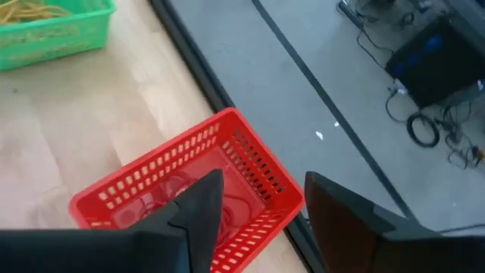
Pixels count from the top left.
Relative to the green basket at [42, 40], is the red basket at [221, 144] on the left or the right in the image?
right
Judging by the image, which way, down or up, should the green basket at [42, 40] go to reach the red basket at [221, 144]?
down
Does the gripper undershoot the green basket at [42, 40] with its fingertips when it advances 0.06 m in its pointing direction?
Yes
